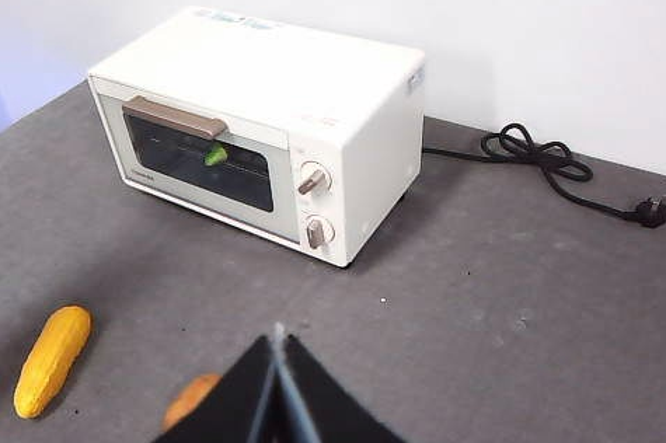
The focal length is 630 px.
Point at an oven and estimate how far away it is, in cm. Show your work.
Pixel: (282, 62)
Endpoints: (94, 102), (419, 165)
Size in pixels = √((419 - 94)² + (165 - 102)²) = 331 px
True size ≈ 42.5 cm
Depth = focal length × true size / size in pixels = 630 × 42.5 / 331 = 80.9 cm
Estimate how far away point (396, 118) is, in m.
0.710
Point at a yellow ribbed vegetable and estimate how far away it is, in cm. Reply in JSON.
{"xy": [53, 360], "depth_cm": 66.1}
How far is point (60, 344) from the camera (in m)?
0.675
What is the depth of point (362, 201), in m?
0.709
